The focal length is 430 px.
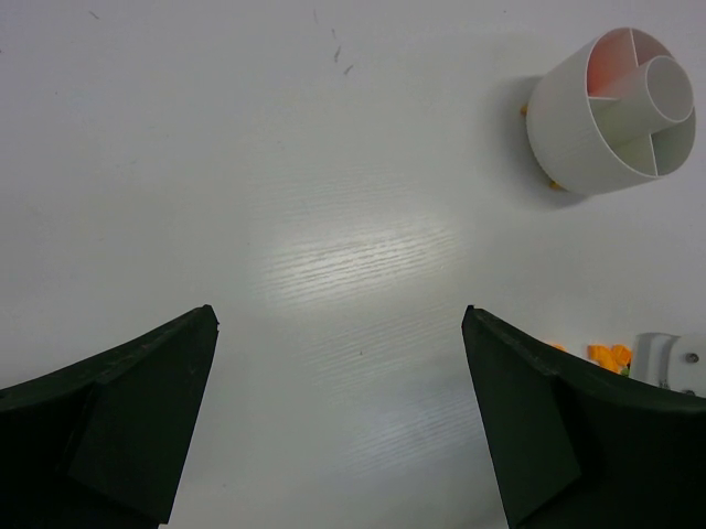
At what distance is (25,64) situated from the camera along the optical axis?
311mm

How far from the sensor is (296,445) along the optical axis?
13.62 inches

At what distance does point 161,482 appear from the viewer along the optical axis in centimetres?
10.9

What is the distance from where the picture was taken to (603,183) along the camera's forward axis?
17.03 inches

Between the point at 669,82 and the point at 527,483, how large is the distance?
46.5cm

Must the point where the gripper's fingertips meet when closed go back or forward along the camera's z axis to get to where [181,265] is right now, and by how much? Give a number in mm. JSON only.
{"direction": "forward", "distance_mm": 183}

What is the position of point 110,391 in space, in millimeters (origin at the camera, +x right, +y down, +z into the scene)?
(-50, 26, 86)

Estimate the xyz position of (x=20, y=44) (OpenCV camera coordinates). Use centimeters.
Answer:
(-24.4, -16.0, 31.1)

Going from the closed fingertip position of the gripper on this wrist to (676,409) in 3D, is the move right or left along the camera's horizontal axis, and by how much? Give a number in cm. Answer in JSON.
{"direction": "right", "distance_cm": 5.1}

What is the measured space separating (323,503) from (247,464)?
7.1 cm

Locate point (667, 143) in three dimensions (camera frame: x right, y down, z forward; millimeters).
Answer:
(320, -125, 440)

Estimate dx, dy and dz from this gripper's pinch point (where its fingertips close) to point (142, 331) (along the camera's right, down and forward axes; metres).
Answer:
(-0.152, 0.030, 0.168)

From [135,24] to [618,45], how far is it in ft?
1.465

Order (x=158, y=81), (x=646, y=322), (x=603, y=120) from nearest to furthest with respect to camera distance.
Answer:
(x=158, y=81)
(x=603, y=120)
(x=646, y=322)

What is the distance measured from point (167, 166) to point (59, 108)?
0.083 meters

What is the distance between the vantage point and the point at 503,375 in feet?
0.366

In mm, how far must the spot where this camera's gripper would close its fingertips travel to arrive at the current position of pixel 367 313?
233

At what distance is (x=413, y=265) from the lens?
1.317ft

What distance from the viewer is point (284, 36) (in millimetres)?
383

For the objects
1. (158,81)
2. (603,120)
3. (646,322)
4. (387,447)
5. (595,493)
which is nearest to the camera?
(595,493)

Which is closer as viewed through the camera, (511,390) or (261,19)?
(511,390)

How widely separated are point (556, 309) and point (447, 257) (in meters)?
0.141

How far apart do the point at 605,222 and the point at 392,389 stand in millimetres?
322

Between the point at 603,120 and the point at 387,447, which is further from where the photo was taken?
the point at 603,120

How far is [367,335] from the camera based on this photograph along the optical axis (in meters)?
0.378

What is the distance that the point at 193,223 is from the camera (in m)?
0.338
